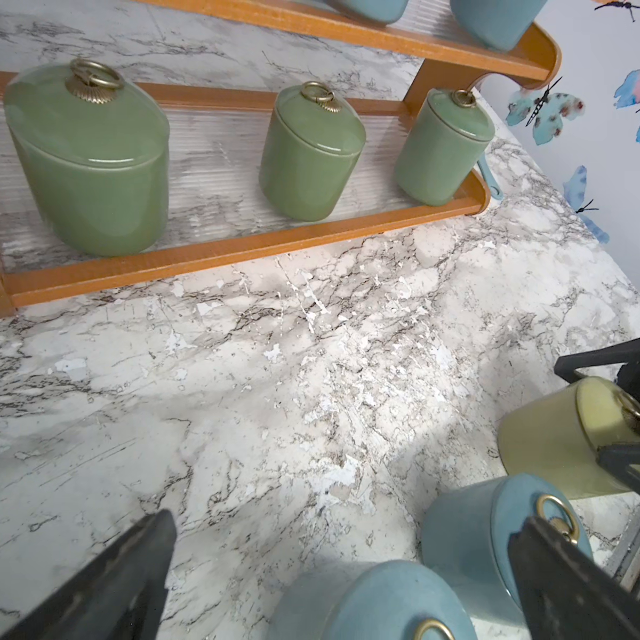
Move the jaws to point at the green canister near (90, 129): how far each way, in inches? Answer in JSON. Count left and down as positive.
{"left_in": 4.9, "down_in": -3.5}

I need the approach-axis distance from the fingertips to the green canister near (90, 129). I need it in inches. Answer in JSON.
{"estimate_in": 5.4}

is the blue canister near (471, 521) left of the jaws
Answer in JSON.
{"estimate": false}

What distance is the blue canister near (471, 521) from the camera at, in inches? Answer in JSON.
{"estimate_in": 8.3}

